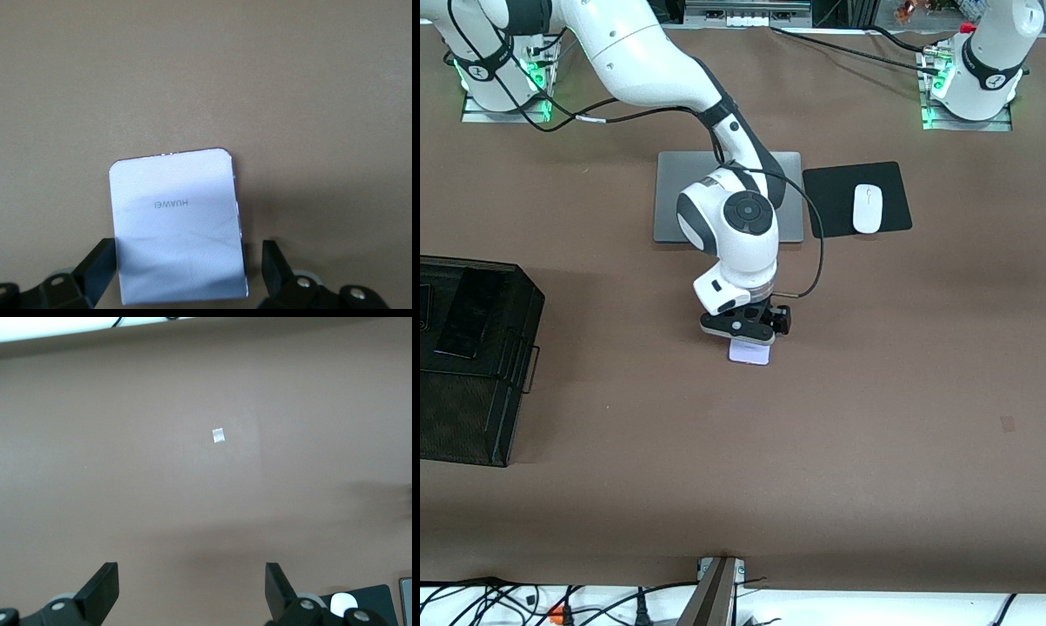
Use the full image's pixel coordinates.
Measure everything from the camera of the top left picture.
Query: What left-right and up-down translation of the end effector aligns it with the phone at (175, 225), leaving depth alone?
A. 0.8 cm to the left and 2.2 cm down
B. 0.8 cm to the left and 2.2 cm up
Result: B
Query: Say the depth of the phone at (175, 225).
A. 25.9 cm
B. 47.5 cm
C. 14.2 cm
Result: C
